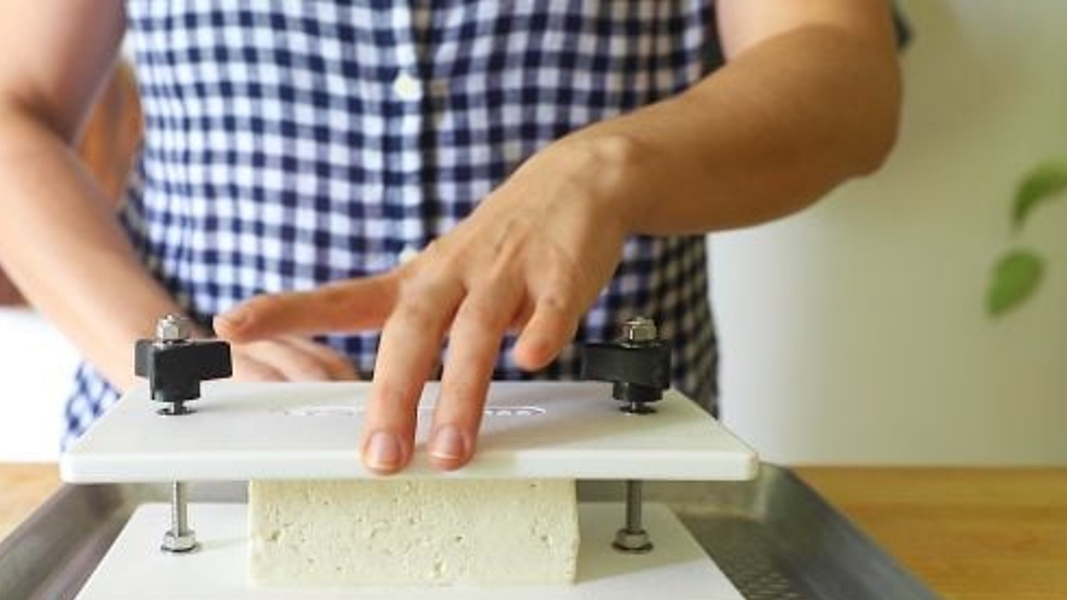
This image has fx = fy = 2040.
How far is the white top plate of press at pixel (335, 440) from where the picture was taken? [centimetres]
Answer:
65.2 centimetres.
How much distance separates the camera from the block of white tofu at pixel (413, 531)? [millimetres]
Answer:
666 millimetres.
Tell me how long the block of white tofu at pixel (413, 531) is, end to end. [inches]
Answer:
4.2 inches.
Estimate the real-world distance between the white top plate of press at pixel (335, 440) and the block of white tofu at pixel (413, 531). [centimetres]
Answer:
4.2 centimetres.
